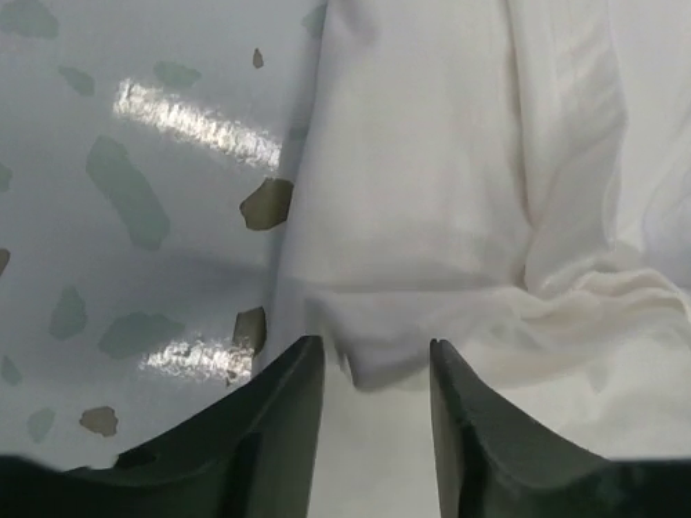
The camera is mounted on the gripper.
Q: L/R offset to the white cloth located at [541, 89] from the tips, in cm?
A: right by 5.8
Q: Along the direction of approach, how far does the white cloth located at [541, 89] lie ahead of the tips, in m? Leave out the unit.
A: 0.092
